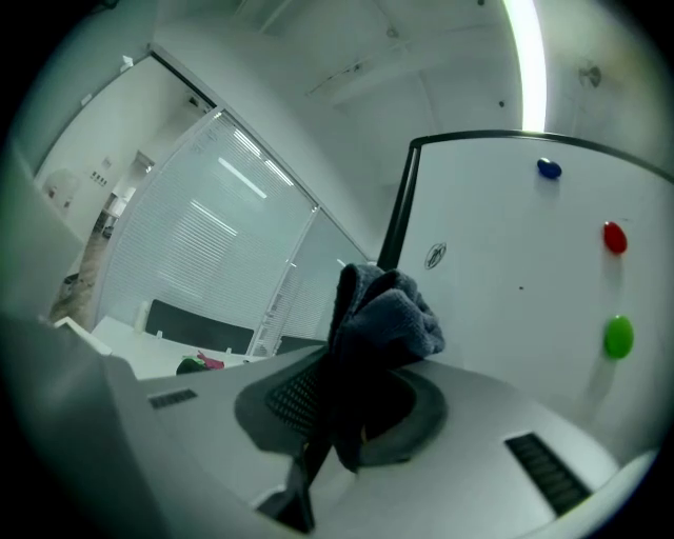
distance camera to the cloth at (384, 311): 81 mm
the point at (255, 154) distance from lens: 1058 mm
viewer distance to the point at (342, 188): 1870 mm
the point at (295, 282) distance from lens: 1555 mm
depth at the point at (372, 232): 2516 mm
distance camera to the point at (252, 160): 1055 mm
